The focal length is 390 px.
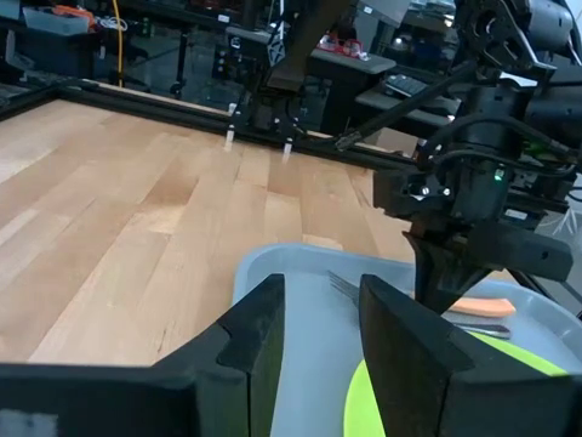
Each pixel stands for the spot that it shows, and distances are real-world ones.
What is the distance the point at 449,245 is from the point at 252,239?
216 mm

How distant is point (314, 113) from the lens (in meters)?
1.18

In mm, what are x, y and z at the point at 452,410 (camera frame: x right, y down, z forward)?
(23, 28, 56)

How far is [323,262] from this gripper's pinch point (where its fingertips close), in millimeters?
295

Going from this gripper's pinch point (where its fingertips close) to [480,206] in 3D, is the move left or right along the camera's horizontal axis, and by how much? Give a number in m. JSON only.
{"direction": "right", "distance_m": 0.130}

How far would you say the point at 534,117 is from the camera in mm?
281

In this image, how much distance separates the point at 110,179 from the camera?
0.49 metres

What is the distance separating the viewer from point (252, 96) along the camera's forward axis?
706 millimetres

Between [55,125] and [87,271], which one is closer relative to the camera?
[87,271]

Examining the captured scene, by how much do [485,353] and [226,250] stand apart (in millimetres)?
358

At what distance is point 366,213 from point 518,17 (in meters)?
0.33

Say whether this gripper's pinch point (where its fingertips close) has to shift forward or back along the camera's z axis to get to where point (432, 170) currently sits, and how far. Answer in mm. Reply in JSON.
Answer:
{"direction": "forward", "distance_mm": 202}

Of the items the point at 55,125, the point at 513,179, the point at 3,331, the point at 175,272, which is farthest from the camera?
the point at 55,125

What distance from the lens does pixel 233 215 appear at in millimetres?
479

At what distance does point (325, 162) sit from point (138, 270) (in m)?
0.48

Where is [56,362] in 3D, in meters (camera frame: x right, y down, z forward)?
(-0.150, 0.092, 0.245)

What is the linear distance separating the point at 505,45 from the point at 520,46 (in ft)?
0.04

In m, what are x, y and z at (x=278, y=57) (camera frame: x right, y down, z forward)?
(-0.021, -0.261, 0.637)

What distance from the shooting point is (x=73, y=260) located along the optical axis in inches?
13.23

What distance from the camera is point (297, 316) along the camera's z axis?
1.119ft

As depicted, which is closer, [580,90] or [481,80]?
[580,90]

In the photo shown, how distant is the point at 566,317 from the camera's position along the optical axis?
1.307 feet

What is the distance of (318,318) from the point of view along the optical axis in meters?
0.34

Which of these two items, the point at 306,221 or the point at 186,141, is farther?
the point at 186,141

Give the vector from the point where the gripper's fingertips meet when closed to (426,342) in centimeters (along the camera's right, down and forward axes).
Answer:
(1.5, 0.1, -4.3)

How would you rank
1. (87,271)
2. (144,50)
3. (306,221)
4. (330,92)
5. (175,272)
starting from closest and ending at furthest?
(87,271) → (175,272) → (306,221) → (330,92) → (144,50)

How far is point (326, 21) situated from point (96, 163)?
1.266 feet
